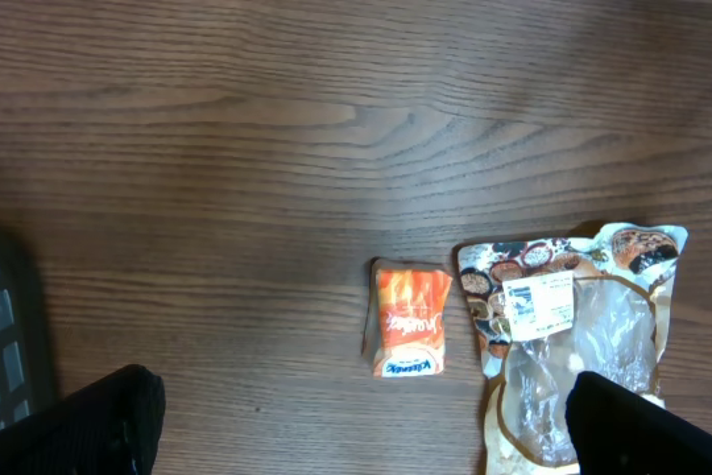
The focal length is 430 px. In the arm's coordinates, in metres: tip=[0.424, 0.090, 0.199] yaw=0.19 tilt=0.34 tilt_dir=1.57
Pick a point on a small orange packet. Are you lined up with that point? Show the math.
Small orange packet: at (410, 285)
Going straight down, the gripper lands at: (340, 251)
Error right in the image ~ 0.044 m
Error up in the image ~ -0.018 m
Image right, in the arm's axes = (cos(yaw), sin(yaw)) = (cos(0.19), sin(0.19)) = (0.982, 0.189)
Image up, in the arm's axes = (-sin(yaw), cos(yaw)) = (-0.189, 0.982)
Move = error right * image right + error up * image up = 0.044 * (0.982, 0.189) + (-0.018) * (-0.189, 0.982) = (0.047, -0.009) m
Goal = tip + move = (0.424, 0.090) + (0.047, -0.009) = (0.471, 0.081) m
Length of the move = sqrt(0.047**2 + (-0.009)**2) = 0.048 m
Lined up (within 0.02 m)? 0.048 >= 0.02, so no
